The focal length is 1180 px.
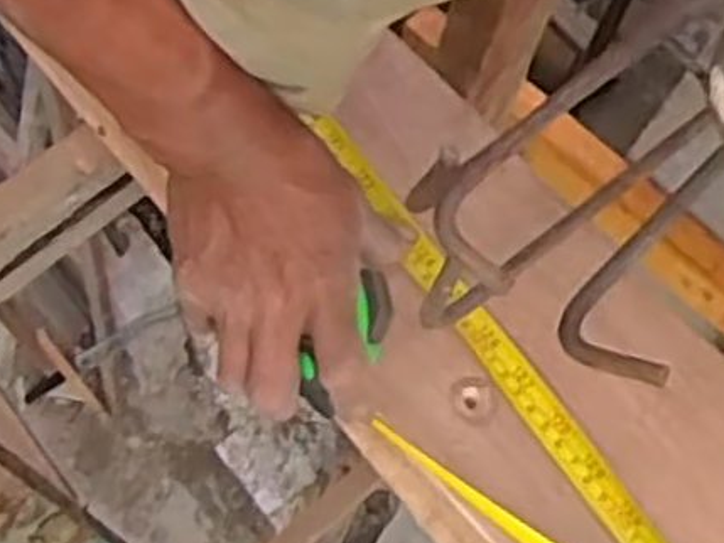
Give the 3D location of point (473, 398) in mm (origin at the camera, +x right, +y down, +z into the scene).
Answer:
(51, 60, 562)

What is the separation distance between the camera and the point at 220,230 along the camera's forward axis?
0.502 meters

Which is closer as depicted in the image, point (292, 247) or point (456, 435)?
point (292, 247)

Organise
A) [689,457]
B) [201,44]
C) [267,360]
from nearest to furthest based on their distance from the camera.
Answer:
[201,44] < [267,360] < [689,457]

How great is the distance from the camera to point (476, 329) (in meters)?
0.571

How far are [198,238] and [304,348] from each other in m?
0.067

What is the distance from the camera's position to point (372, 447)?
0.588m

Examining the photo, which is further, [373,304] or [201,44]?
[373,304]

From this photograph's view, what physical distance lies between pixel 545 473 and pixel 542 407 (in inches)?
1.18

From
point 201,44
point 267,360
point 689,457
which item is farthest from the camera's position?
point 689,457

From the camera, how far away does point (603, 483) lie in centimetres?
54.1

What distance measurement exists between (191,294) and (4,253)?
0.183m

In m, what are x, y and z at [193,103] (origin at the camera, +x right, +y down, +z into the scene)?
(-0.068, -0.067, 0.467)

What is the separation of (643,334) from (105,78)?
28.1 centimetres

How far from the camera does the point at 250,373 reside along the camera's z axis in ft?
1.681

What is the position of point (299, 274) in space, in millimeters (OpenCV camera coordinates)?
(-27, 1, 496)

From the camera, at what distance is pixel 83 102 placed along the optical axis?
0.659m

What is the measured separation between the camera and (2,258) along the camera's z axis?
65.5 cm

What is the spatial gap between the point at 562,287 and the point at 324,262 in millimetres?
135

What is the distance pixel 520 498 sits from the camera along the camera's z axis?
54.0cm

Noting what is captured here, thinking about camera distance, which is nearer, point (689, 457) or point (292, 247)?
point (292, 247)

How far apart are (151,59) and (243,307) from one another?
0.119m

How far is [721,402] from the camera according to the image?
583 mm
